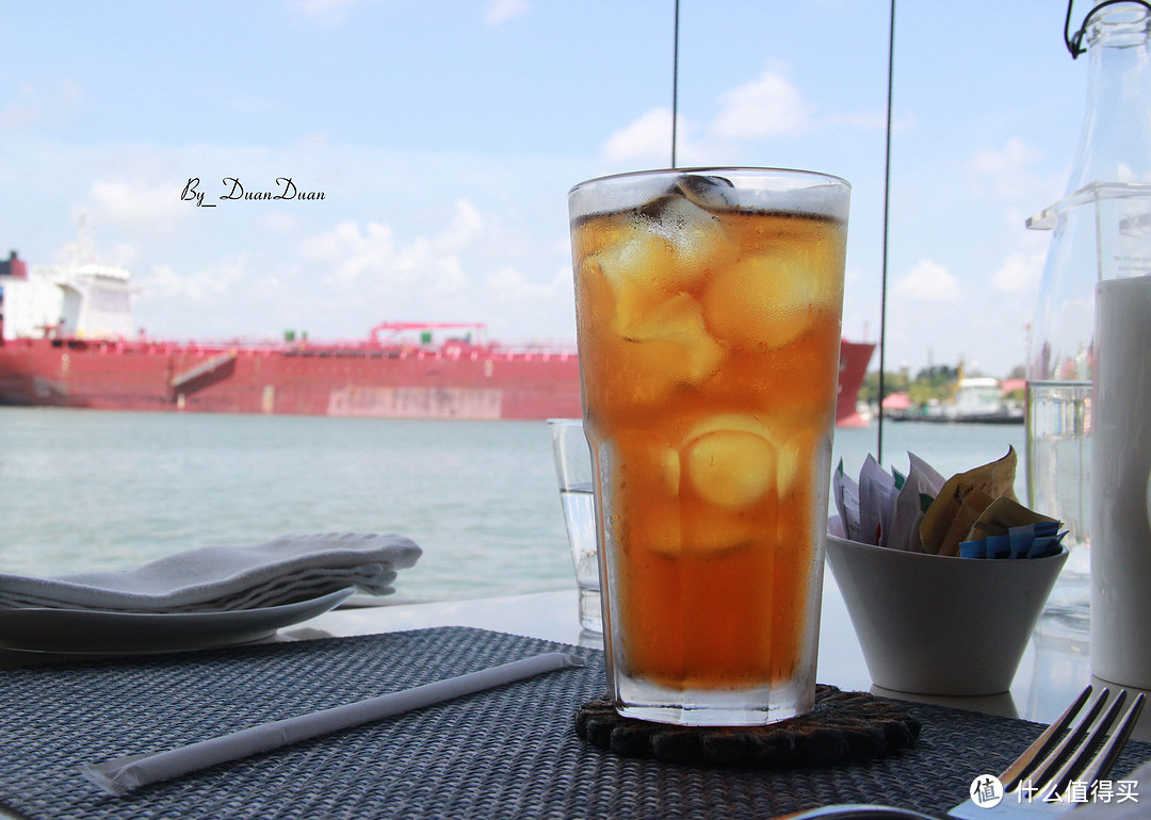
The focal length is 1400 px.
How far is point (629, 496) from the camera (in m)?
0.415
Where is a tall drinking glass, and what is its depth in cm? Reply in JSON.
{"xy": [711, 430], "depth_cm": 40.7}
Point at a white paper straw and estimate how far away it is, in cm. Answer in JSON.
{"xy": [308, 724], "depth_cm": 39.7}
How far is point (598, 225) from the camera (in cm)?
42.2
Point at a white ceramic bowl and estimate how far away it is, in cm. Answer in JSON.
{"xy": [941, 616], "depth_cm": 47.7}
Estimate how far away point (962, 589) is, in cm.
47.4
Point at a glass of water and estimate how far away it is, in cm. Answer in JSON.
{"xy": [578, 513], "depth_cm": 61.6}
